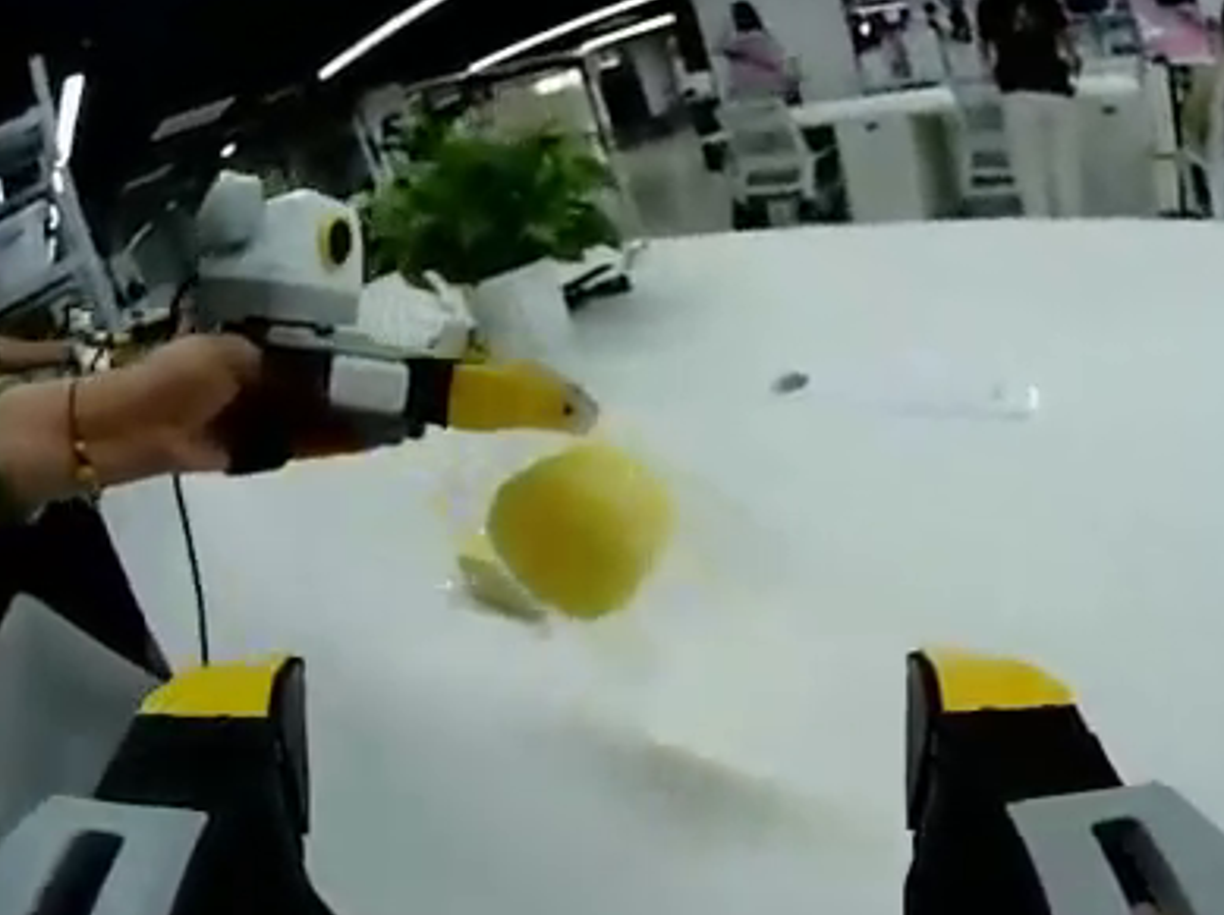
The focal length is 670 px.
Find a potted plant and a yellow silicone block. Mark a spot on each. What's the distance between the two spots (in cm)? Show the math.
Potted plant: pixel (482, 212), depth ≈ 87.0 cm
Yellow silicone block: pixel (580, 523), depth ≈ 28.0 cm
Offset in the image plane ≈ 31.9 cm
Depth offset = 87.0 - 28.0 = 59.0 cm
Straight-line distance = sqrt(offset in the image plane^2 + depth offset^2) = sqrt(31.9^2 + 59.0^2) = 67.1 cm
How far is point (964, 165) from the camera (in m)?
2.767
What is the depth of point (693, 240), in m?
1.341
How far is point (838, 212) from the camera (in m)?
3.203
